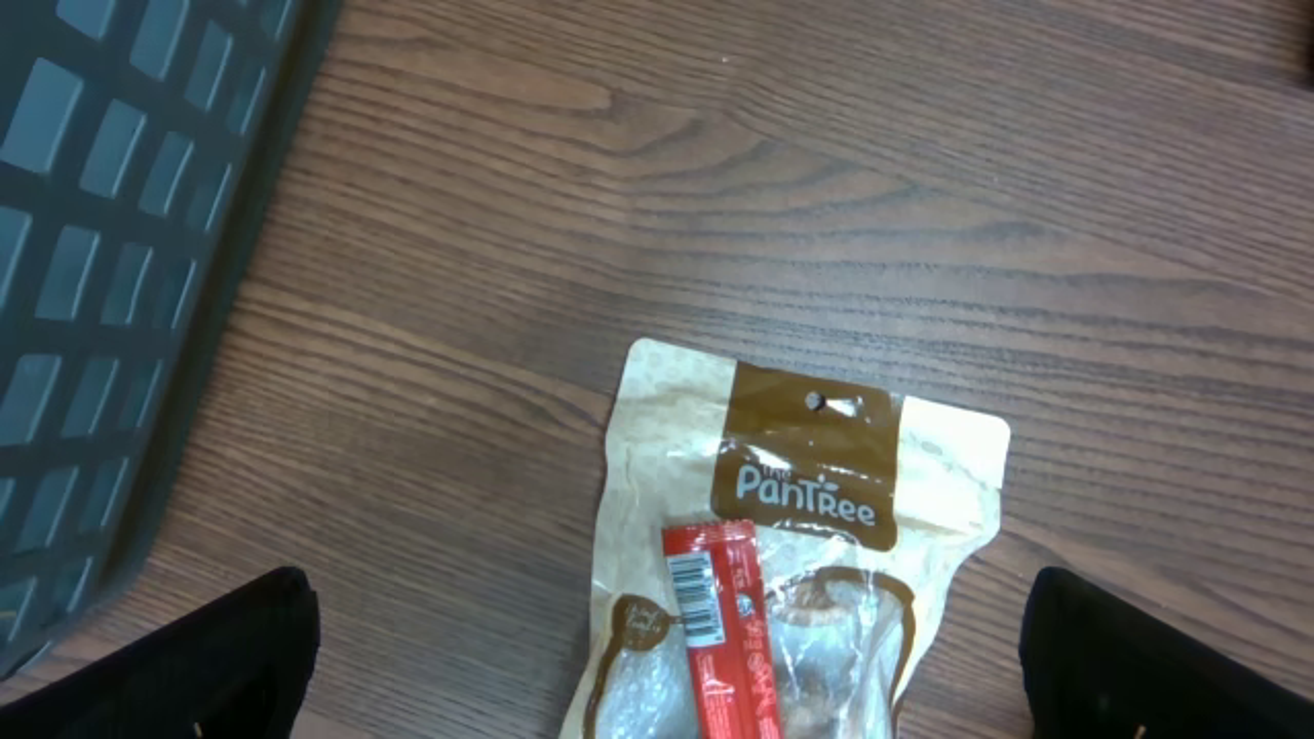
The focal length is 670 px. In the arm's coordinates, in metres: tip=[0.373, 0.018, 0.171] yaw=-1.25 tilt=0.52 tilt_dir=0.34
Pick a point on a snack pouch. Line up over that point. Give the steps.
Snack pouch: pixel (855, 469)
Going straight down, the gripper lands at: (659, 487)
Offset right in the picture: about 0.076 m
Offset up in the picture: about 0.006 m
Picture right, in the arm's axes = (cos(yaw), sin(yaw)) = (cos(-1.25), sin(-1.25)) = (0.315, -0.949)
Picture up, in the arm's axes = (-sin(yaw), cos(yaw)) = (0.949, 0.315)
Move = offset right * picture right + offset up * picture up = 0.076 * (0.315, -0.949) + 0.006 * (0.949, 0.315) = (0.030, -0.070) m
New position = tip + move = (0.373, 0.018) + (0.030, -0.070) = (0.403, -0.052) m
Length of the move = sqrt(0.030^2 + (-0.070)^2) = 0.076 m
Lined up before moving (within 0.02 m)? 0.076 >= 0.02, so no
